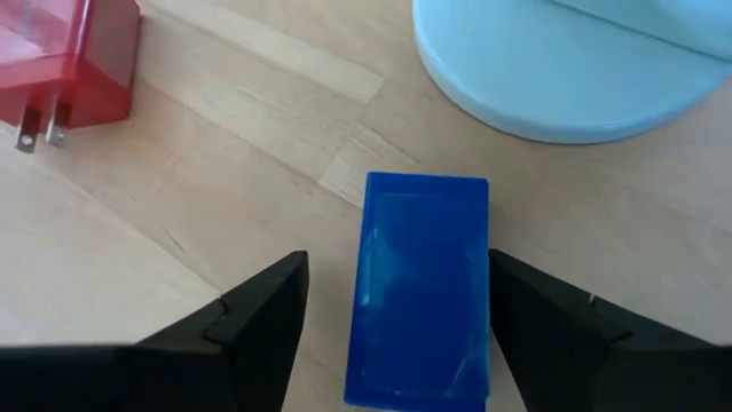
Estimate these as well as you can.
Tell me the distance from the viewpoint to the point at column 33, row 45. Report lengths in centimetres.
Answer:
12.7 cm
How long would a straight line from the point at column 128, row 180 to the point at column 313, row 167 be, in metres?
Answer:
0.072 m
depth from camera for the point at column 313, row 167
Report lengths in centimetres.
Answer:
12.7 cm
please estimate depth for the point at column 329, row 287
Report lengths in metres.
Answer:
0.115 m
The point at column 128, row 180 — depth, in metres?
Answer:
0.138 m
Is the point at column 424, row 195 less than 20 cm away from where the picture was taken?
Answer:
Yes
